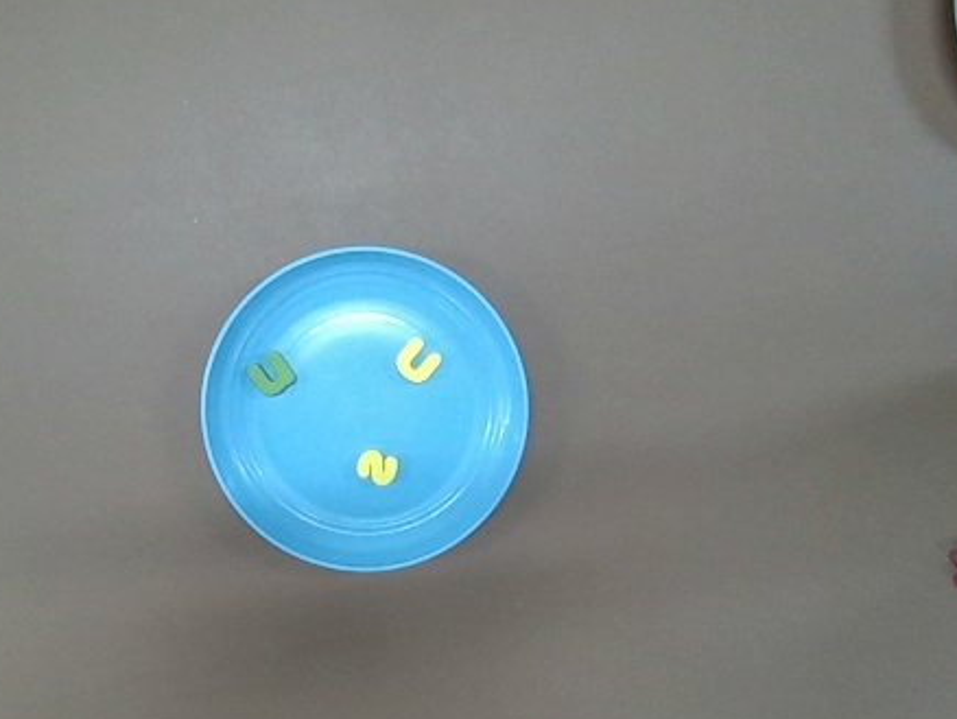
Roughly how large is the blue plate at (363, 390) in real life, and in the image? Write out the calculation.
Real span ≈ 19.6 cm
Edge pixels: (202, 408), (527, 408)
Span in pixels = 527 − 202 = 325 px
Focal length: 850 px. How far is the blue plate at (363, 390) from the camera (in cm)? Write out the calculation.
Distance = focal length × real span ÷ span in pixels = 850 × 19.6 ÷ 325 = 51.3 cm
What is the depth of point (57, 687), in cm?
56.3
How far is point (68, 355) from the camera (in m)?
0.53
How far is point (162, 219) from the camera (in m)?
0.52
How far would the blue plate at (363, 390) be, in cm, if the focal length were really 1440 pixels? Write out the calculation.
Distance = focal length × real span ÷ span in pixels = 1440 × 19.6 ÷ 325 = 86.8 cm
